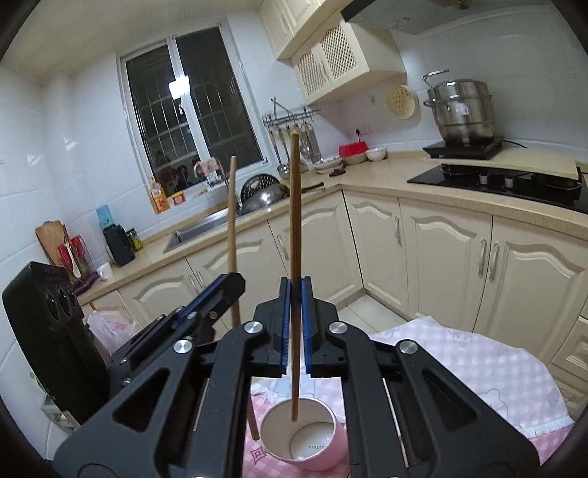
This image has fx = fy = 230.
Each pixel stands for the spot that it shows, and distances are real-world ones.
The point at (221, 295) and the point at (466, 202) sit about 69 cm from each other.
The distance from the camera to the point at (452, 103) is 58 cm.
In this image, the depth of the point at (221, 295) is roughly 14 cm.
Looking at the point at (466, 202) and the point at (221, 110), the camera sits closer to the point at (466, 202).
The point at (372, 41) sits 87 cm from the camera.
The distance from the camera to the point at (151, 198) is 133 cm.
The point at (273, 250) is at a depth of 111 cm.
